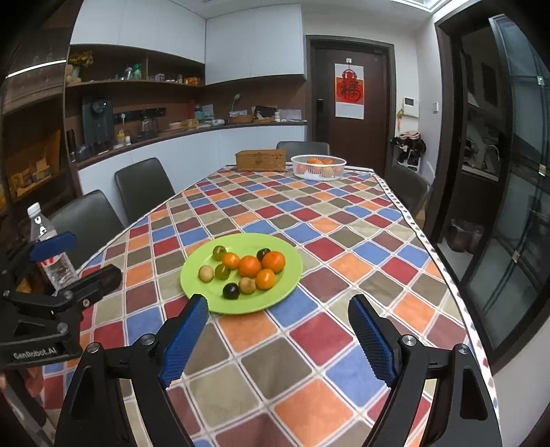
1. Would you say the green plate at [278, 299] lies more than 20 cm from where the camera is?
yes
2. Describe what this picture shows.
A robot's gripper reaches over a long tiled table holding a plate of small round produce, in a kitchen with chairs, shelves and a dark door.
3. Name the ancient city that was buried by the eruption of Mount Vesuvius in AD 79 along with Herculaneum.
Pompeii
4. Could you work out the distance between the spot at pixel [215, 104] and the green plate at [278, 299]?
approximately 246.4 cm
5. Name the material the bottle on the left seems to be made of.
Clear plastic
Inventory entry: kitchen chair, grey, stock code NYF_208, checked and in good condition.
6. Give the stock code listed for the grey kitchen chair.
The stock code is NYF_208.
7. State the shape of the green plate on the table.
The green plate is round.
